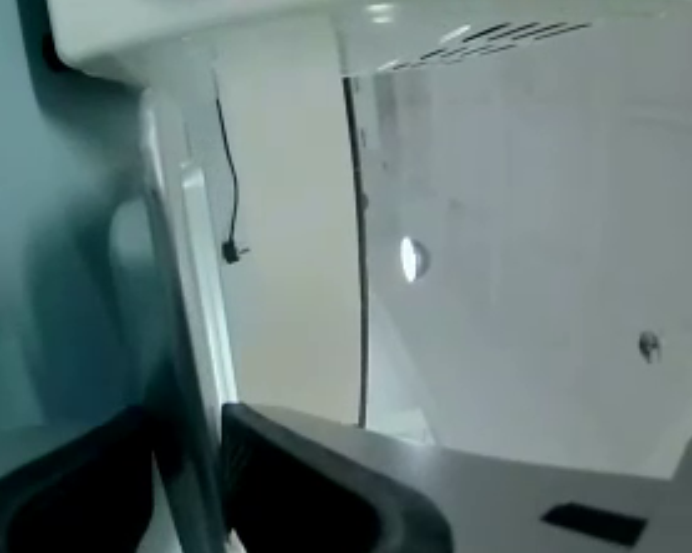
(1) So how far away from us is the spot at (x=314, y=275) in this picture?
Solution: 82.1 centimetres
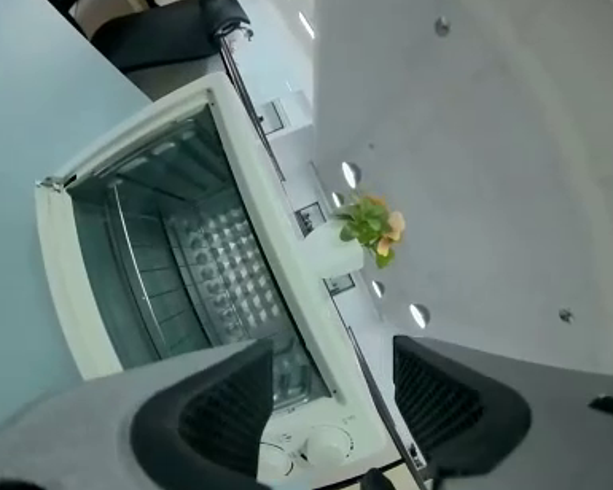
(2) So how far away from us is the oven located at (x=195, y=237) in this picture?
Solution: 45.9 centimetres
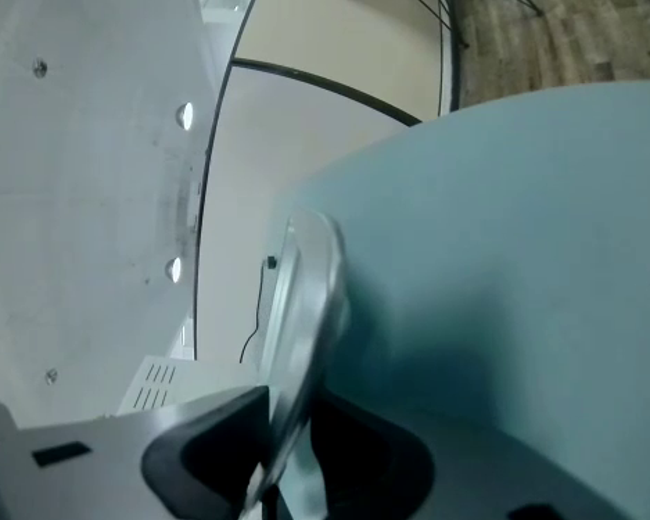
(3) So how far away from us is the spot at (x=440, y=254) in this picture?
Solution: 9.9 centimetres
